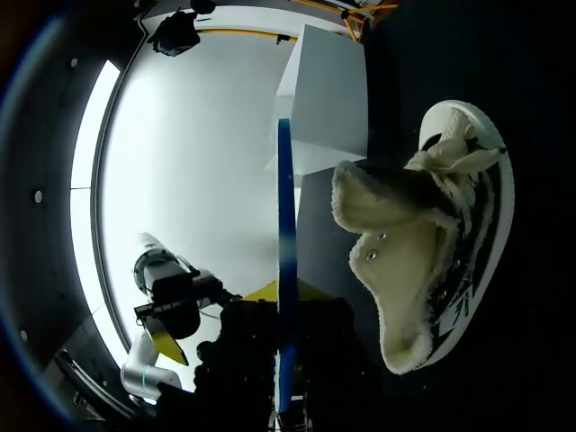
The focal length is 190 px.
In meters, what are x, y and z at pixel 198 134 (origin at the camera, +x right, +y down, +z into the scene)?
(-0.735, -0.641, 1.314)

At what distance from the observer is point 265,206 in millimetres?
1508

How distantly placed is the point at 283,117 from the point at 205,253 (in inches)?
49.95

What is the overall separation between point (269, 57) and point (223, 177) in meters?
1.21

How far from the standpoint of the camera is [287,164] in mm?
97

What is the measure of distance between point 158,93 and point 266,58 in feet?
3.43

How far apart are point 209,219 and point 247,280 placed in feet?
2.03

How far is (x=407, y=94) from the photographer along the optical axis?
19.1 cm

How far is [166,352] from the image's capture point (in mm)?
111

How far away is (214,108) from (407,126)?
1541 millimetres

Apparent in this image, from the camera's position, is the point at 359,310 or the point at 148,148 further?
the point at 148,148

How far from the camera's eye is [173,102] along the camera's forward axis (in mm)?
1211

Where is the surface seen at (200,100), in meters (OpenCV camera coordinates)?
(-0.753, -0.958, 1.264)

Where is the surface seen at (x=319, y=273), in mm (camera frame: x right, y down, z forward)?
(75, 147, 452)

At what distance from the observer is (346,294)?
12.53 inches

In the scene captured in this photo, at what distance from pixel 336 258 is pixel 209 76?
174.8 cm

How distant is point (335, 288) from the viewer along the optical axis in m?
0.37

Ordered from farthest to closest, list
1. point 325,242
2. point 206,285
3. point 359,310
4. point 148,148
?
1. point 148,148
2. point 325,242
3. point 359,310
4. point 206,285

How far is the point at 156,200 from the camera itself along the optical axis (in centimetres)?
131.1

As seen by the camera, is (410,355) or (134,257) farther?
(134,257)

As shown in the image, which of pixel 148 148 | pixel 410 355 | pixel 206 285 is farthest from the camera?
pixel 148 148

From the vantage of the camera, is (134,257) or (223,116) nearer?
(134,257)

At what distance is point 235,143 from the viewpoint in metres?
1.39
